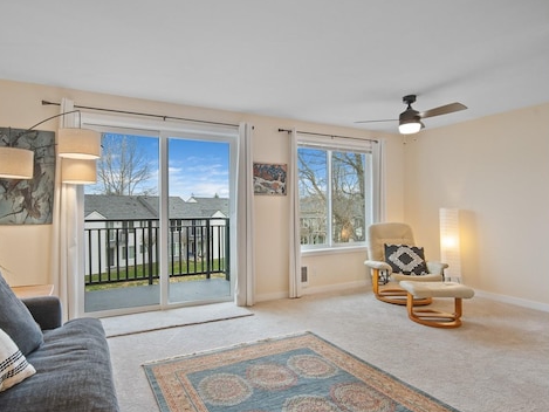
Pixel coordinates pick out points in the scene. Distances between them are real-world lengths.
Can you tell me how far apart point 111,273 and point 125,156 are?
5.43ft

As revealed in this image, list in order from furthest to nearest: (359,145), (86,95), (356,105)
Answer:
(359,145)
(356,105)
(86,95)

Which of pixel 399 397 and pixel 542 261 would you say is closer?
pixel 399 397

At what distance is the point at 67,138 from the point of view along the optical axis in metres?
2.56

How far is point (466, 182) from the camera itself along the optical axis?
191 inches

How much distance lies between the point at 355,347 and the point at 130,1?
299cm

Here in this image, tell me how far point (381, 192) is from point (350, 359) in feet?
10.2

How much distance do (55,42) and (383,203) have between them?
177 inches

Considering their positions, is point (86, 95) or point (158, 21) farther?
point (86, 95)

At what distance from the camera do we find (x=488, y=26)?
93.2 inches

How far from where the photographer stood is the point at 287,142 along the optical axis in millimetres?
4491

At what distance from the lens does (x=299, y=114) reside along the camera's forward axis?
4.28 m

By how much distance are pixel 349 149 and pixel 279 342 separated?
3235 millimetres

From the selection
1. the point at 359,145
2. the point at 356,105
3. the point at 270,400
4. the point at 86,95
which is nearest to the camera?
the point at 270,400

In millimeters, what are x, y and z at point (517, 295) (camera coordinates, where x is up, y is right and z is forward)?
(-1102, 2937, 4322)

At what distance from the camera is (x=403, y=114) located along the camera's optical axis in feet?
11.6

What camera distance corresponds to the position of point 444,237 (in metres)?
4.78

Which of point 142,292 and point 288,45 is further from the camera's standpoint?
point 142,292

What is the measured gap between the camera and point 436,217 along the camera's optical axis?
17.1ft

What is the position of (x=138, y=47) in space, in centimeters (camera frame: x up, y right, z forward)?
(119, -102, 241)

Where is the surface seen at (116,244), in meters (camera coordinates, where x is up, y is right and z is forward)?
(-0.51, -2.13, 4.20)

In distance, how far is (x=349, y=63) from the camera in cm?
287

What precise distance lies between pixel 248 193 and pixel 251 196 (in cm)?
4
